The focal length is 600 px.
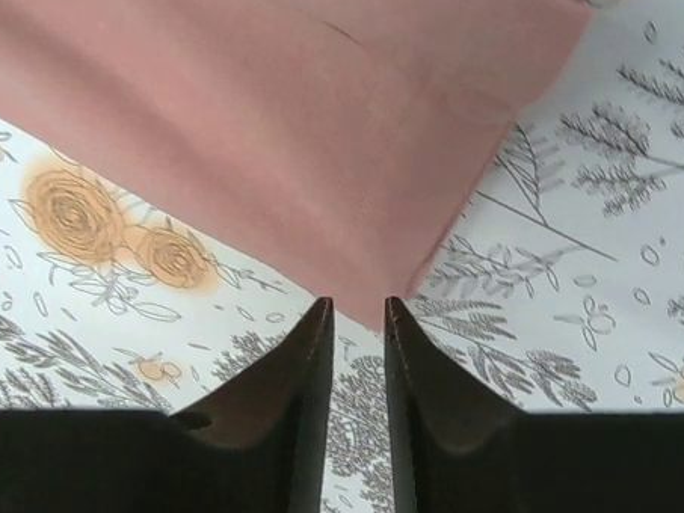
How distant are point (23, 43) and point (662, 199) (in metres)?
0.205

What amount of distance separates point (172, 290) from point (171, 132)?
0.070m

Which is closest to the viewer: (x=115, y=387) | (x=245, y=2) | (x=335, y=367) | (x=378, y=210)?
(x=245, y=2)

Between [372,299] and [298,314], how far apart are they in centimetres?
3.3

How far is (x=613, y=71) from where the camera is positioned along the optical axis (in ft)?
0.493

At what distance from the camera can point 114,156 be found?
0.207 meters

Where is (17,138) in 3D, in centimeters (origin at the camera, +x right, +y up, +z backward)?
(-11.8, 4.3, -21.6)

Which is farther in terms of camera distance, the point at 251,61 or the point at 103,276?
the point at 103,276

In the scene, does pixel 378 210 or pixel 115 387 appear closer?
pixel 378 210

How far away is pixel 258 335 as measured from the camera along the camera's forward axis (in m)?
0.238

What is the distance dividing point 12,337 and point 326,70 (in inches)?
8.20

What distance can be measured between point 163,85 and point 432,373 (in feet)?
0.450

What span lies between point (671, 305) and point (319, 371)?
13.4 cm

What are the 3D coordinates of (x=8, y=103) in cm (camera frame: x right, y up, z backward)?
(-11.7, 5.4, -20.8)

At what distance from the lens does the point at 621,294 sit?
18.5 cm

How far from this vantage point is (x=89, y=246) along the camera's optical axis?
23.6 cm

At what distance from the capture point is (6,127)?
0.214 m

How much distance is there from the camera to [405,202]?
0.185m

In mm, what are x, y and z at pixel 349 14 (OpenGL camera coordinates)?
(2, 66, -160)

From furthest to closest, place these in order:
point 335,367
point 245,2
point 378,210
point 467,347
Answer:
point 335,367
point 467,347
point 378,210
point 245,2

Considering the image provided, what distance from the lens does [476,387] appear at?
0.090 metres

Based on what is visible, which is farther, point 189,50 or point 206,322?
point 206,322

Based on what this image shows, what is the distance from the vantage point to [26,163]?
0.221 m
